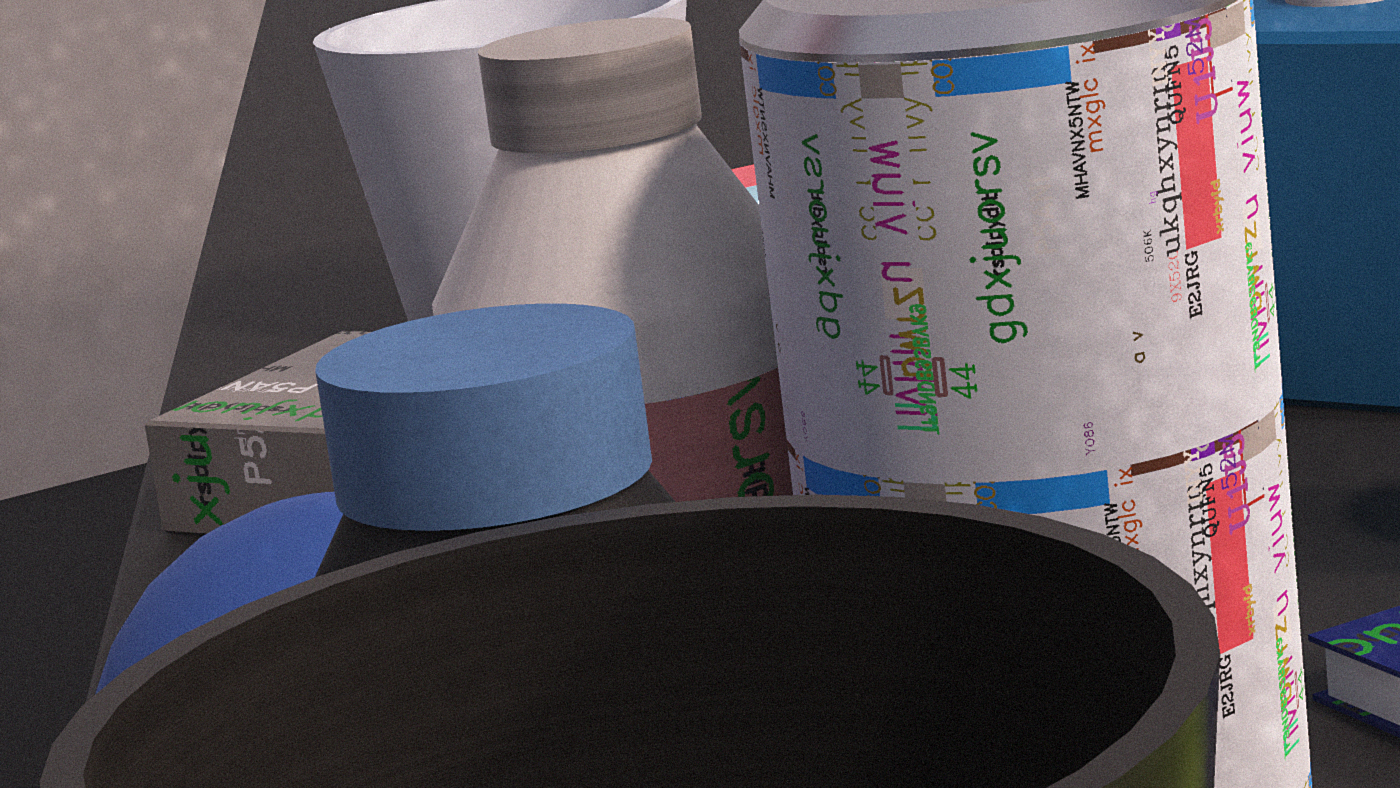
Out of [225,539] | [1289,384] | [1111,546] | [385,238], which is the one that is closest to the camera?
[1111,546]

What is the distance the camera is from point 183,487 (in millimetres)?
632

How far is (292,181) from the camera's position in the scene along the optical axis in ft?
3.25

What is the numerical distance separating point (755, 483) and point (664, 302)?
30 mm

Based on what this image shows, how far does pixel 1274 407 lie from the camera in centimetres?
41.0

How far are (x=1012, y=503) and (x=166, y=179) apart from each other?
8.795ft

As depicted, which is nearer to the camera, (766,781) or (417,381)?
(766,781)

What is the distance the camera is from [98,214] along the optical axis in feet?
9.79

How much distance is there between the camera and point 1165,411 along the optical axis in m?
0.39

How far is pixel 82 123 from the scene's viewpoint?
2960mm

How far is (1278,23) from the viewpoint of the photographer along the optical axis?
0.62m

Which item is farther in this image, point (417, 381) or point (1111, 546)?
point (417, 381)

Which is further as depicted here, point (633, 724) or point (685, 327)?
point (685, 327)

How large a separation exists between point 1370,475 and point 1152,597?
0.36 metres

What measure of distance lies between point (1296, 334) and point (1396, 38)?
0.06m

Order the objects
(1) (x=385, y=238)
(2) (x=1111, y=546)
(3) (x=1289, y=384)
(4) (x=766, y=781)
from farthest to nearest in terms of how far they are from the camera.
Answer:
(1) (x=385, y=238), (3) (x=1289, y=384), (4) (x=766, y=781), (2) (x=1111, y=546)

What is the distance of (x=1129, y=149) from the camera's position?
0.38 metres

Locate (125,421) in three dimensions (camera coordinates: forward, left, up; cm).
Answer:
(303.2, 54.8, -2.6)

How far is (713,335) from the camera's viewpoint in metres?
0.43

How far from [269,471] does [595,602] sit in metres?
0.36

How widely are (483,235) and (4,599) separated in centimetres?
232.1

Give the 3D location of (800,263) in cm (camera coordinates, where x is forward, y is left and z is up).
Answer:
(40.2, -1.3, 1.7)

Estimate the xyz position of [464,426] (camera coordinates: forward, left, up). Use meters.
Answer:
(0.283, 0.021, -0.003)
